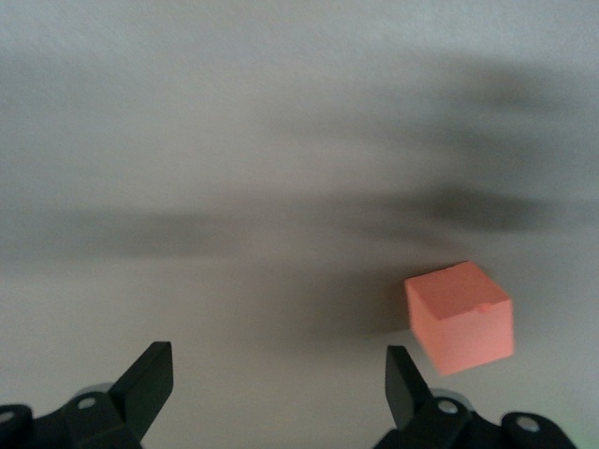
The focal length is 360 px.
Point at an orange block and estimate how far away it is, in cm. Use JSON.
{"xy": [460, 311], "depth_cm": 26.4}
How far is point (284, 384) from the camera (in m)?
0.344
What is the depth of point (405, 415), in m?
0.120
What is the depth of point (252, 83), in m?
0.234
